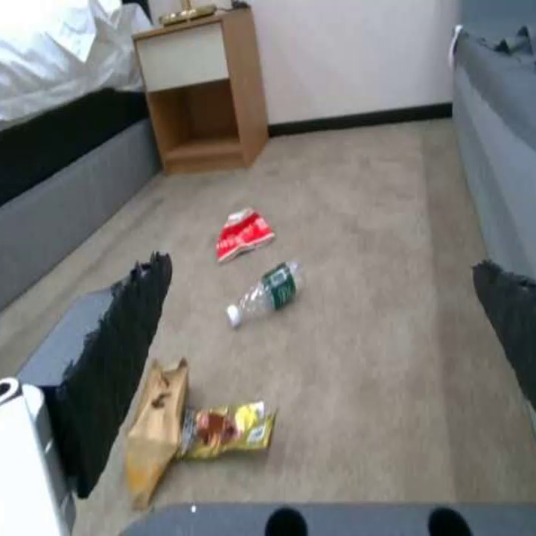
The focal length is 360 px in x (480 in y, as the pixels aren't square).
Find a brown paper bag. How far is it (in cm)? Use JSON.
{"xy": [155, 434], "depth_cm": 54.7}
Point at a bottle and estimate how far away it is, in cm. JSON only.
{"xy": [276, 289], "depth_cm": 78.2}
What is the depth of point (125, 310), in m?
0.09
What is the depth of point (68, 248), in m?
1.20
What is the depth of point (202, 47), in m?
1.36
